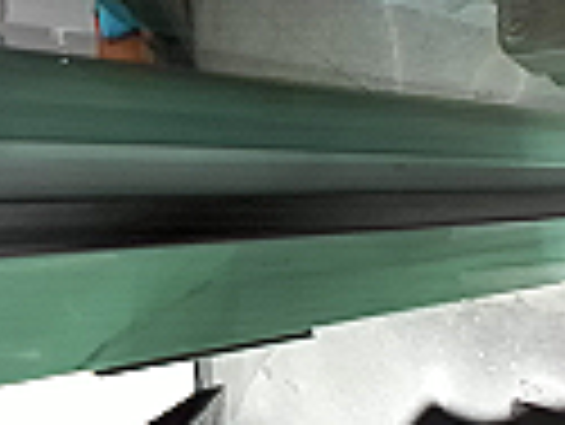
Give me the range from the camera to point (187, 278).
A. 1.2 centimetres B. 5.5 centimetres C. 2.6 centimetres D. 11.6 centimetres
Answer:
D. 11.6 centimetres
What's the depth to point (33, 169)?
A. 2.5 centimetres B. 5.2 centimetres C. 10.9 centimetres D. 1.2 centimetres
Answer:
C. 10.9 centimetres
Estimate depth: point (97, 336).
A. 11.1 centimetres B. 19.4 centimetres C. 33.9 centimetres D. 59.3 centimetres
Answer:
A. 11.1 centimetres
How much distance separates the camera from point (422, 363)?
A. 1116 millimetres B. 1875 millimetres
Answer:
A. 1116 millimetres
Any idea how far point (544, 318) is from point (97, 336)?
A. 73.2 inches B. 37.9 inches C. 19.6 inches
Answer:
B. 37.9 inches
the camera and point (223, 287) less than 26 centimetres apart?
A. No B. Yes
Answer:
B. Yes
